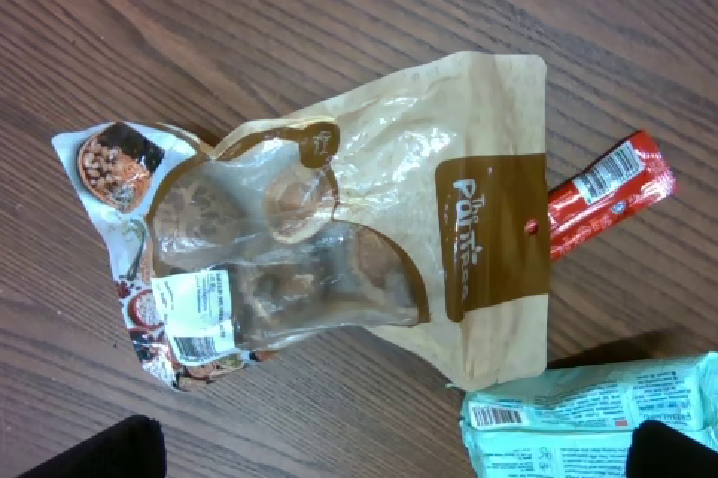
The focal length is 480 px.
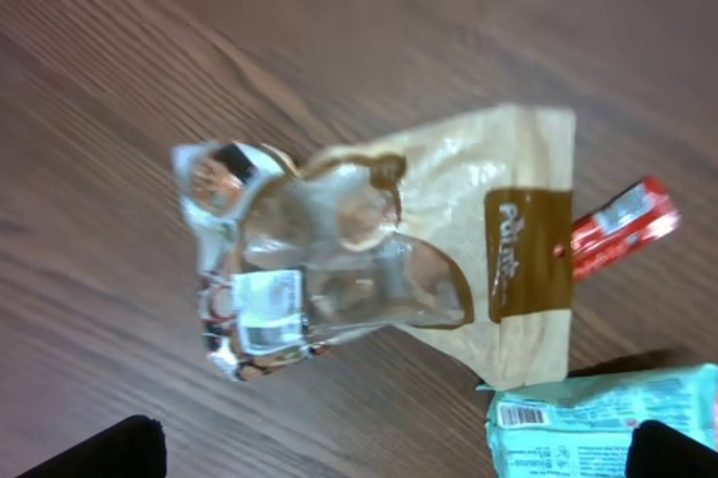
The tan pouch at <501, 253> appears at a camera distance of 25.1 centimeters.
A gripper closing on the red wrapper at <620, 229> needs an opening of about 3.1 centimeters.
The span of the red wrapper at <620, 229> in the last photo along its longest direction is 6.3 centimeters.
